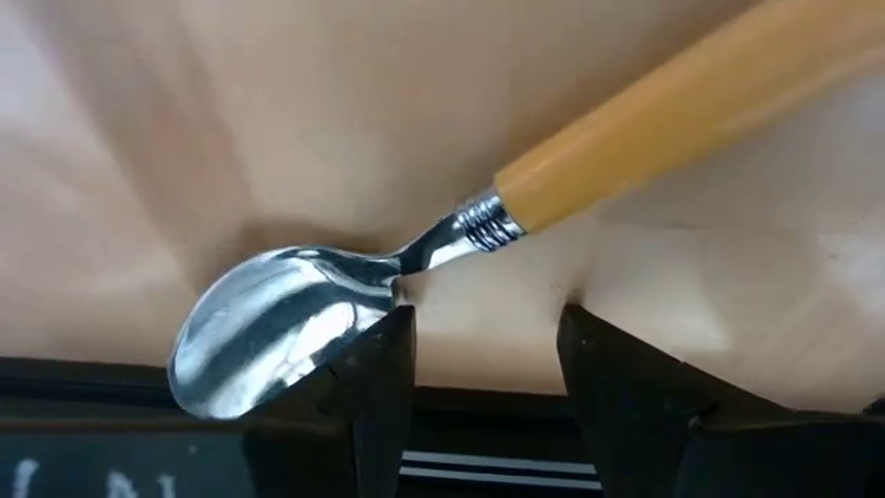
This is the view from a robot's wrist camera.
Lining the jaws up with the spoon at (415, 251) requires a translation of two centimetres left and two centimetres up.
